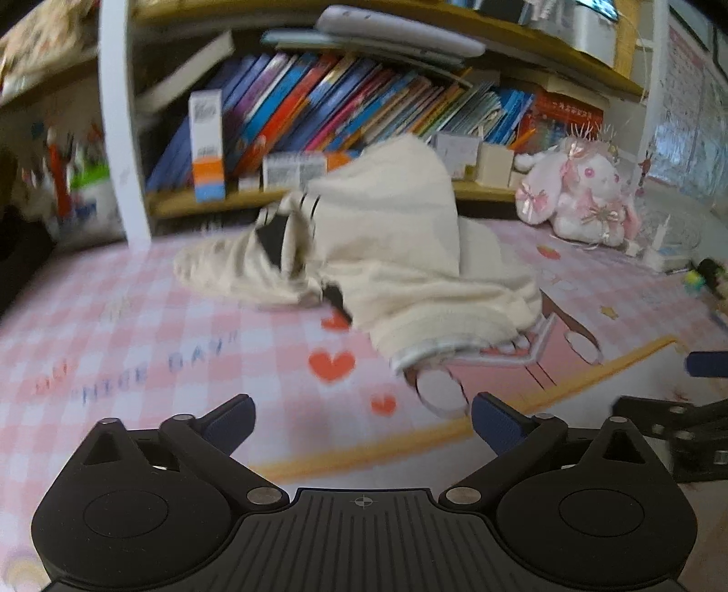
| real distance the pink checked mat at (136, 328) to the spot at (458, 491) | 11.7 inches |
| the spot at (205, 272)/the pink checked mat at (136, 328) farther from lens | The spot at (205, 272) |
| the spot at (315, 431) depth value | 7.7 inches |
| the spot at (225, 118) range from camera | 15.6 inches |
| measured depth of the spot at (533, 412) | 8.3 inches |
